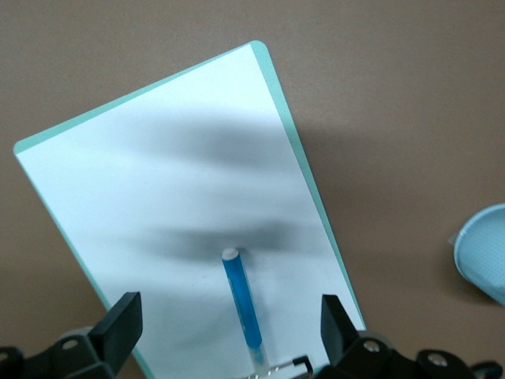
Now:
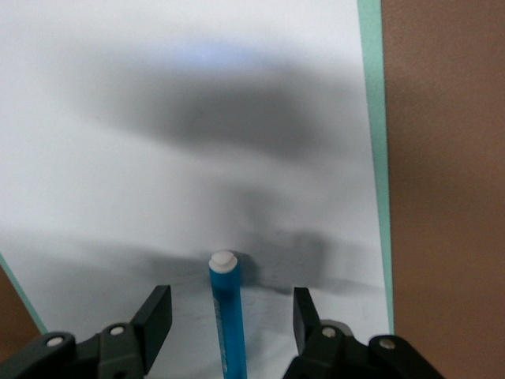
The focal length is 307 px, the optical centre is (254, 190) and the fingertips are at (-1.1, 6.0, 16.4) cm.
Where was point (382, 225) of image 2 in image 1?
[319, 211]
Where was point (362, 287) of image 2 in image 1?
[320, 254]
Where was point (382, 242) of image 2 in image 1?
[323, 222]
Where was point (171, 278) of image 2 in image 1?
[191, 261]
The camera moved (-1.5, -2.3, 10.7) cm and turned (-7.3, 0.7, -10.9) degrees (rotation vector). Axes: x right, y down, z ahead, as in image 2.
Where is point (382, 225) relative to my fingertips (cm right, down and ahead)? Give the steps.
In image 1: (319, 211)
Lens distortion: small
Without the rotation = (319, 211) rotated by (7.3, -0.7, 10.9) degrees = (314, 184)
Parallax in x = 314 - 382 = -68 px
Pixels from centre = 314 - 254 = 60 px
Depth = (focal length × move right - pixels from centre × move ahead) / parallax = (307 × (-1.5) - 60 × 10.7) / (-68) = (-460.5 - 642) / (-68) = -1102.5 / (-68) = 16.2 cm
Right of the camera = (x - centre x) × depth / focal length = (382 - 254) × 16.2 / 307 = 6.8 cm
Down from the camera = (y - centre y) × depth / focal length = (225 - 190) × 16.2 / 307 = 1.8 cm
From the fingertips = (right, down, depth) - fingertips = (6.8, 1.8, 16.2) - (-1.1, 6.0, 16.4) = (7.9, -4.2, -0.2) cm
Between the fingers? no
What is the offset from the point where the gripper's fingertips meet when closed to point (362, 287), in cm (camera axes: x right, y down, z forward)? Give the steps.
In image 1: (320, 254)
Lens distortion: small
Without the rotation = (320, 254) rotated by (7.3, -0.7, 10.9) degrees = (305, 225)
Parallax in y = 225 - 287 = -62 px
Pixels from centre = 225 - 190 = 35 px
Depth = (focal length × move down - pixels from centre × move ahead) / parallax = (307 × (-2.3) - 35 × 10.7) / (-62) = (-706.1 - 374.5) / (-62) = -1080.6 / (-62) = 17.4 cm
Right of the camera = (x - centre x) × depth / focal length = (362 - 254) × 17.4 / 307 = 6.1 cm
Down from the camera = (y - centre y) × depth / focal length = (287 - 190) × 17.4 / 307 = 5.5 cm
From the fingertips = (right, down, depth) - fingertips = (6.1, 5.5, 17.4) - (-1.1, 6.0, 16.4) = (7.2, -0.5, 1.0) cm
Between the fingers? no
